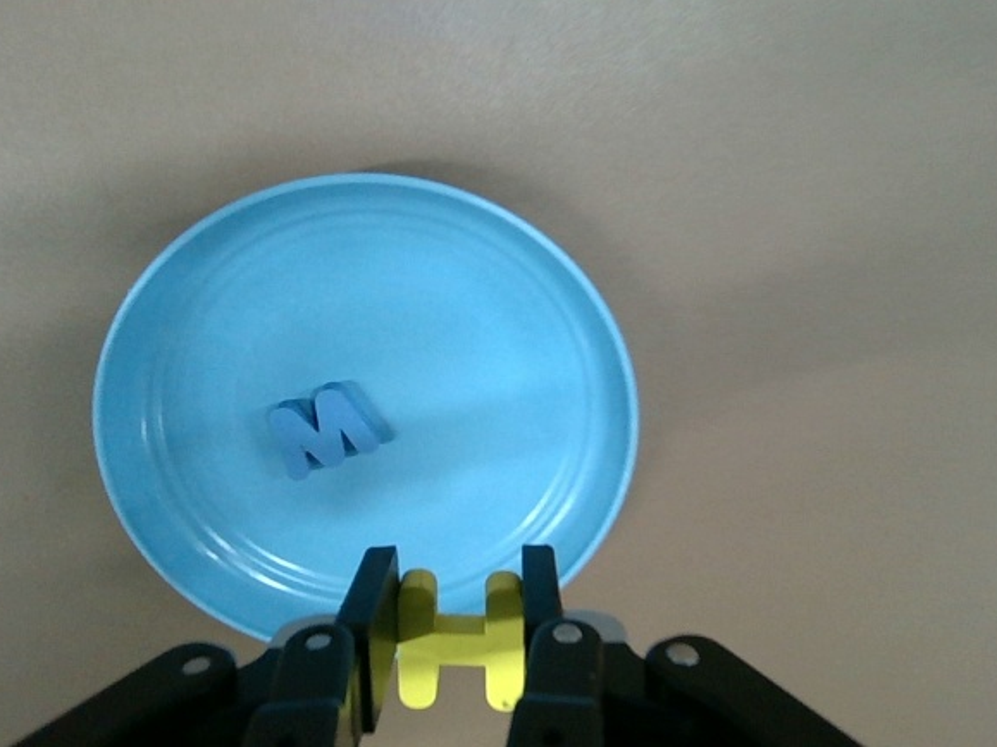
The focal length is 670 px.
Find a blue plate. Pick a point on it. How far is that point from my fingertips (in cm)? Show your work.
Where the fingertips would meet: pixel (459, 579), depth ≈ 16.4 cm
Blue plate: pixel (393, 303), depth ≈ 24.9 cm
Forward = object depth - fingertip depth = 24.9 - 16.4 = 8.5 cm
Right of the fingertips ≈ -3.0 cm
Down from the fingertips ≈ -7.2 cm
Total distance = √(forward² + right² + down²) = √(8.5² + (-3.0)² + (-7.2)²) = 11.5 cm
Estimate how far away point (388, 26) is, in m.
0.224
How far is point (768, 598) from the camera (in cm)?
31.9
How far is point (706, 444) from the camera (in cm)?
28.8
